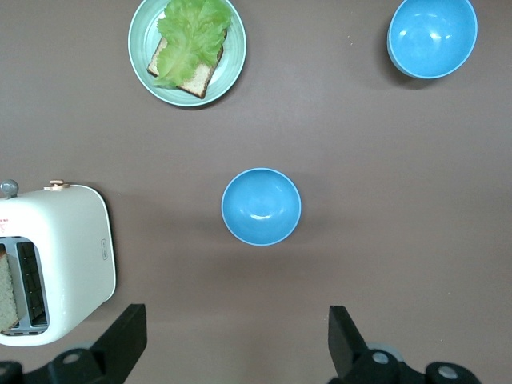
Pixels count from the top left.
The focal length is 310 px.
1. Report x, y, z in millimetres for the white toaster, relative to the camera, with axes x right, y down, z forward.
(-283, 60, 431)
